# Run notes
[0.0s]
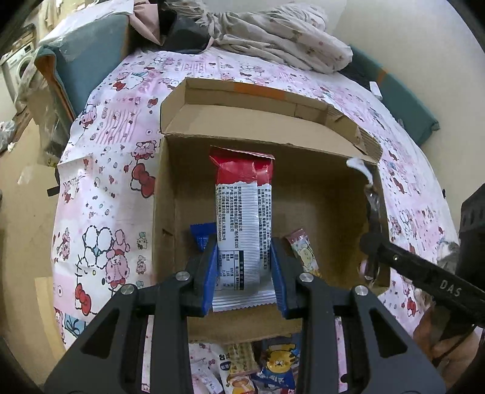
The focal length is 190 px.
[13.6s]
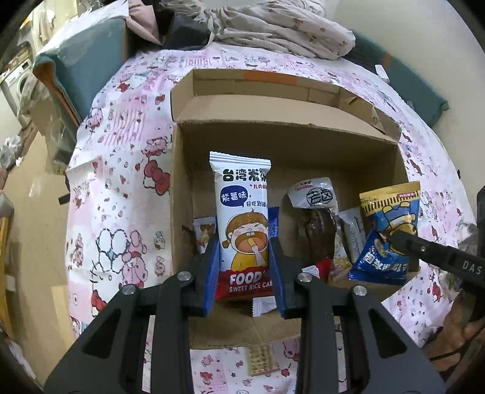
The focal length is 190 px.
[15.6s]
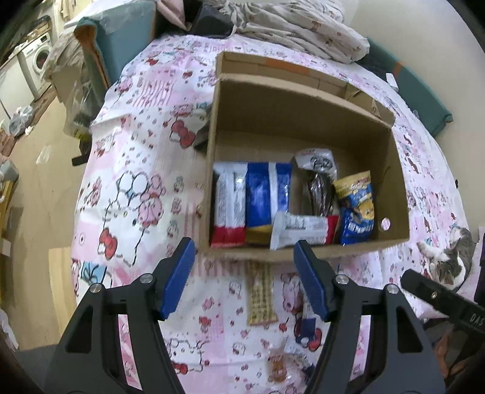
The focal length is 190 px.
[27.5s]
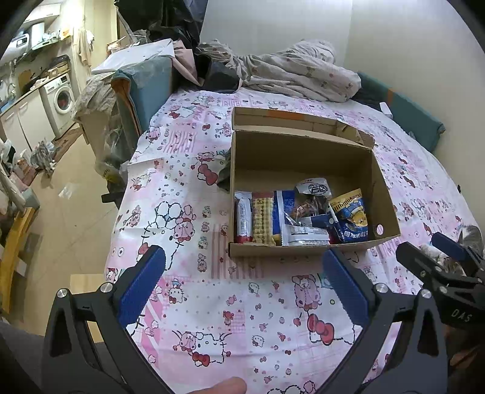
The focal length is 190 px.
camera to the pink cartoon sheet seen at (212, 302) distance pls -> 230 millimetres.
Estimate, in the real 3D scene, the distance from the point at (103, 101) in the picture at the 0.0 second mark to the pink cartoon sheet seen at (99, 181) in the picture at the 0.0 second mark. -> 235 millimetres.
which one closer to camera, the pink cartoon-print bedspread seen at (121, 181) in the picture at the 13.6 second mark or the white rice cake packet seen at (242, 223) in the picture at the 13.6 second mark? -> The white rice cake packet.
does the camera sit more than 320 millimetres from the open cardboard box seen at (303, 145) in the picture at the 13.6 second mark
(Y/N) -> N.
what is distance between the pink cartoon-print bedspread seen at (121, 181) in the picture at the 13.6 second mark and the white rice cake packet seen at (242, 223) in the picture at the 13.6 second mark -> 236 millimetres.
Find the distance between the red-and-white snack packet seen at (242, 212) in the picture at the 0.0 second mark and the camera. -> 112 millimetres.
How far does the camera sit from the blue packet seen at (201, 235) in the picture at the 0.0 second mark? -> 215 millimetres.
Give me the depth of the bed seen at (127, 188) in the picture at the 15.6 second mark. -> 238 millimetres.
